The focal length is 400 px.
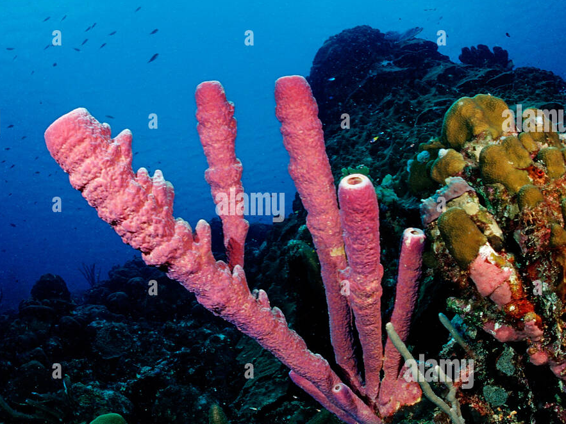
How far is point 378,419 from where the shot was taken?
110 inches

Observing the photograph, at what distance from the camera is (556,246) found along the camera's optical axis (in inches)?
80.5

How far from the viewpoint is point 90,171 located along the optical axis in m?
1.45

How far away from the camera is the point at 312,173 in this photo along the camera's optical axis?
7.50 ft

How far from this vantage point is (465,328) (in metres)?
2.47

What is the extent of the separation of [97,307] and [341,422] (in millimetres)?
6443

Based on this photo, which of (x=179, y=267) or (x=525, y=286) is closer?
(x=179, y=267)

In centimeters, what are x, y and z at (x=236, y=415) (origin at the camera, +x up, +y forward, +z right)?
(-222, 417, -51)

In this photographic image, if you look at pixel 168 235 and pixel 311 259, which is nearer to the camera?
pixel 168 235

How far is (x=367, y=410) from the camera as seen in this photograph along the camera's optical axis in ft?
8.95

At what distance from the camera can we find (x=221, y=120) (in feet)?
7.05

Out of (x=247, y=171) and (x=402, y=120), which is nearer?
(x=402, y=120)

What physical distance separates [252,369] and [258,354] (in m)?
0.31

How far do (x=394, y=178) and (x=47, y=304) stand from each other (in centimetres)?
682

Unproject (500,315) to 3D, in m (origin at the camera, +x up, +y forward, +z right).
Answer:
(-0.54, 2.13, 1.12)

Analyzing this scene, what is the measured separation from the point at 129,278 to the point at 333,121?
275 inches

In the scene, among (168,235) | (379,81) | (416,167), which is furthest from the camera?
(379,81)

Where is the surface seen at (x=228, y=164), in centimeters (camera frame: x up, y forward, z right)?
(26, 221, -31)

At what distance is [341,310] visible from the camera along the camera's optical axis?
267 cm

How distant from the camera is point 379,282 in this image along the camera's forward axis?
233cm

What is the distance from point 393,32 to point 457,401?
51.9 ft

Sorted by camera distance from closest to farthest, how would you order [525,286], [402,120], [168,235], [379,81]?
1. [168,235]
2. [525,286]
3. [402,120]
4. [379,81]

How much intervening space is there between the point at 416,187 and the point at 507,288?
1.20 metres
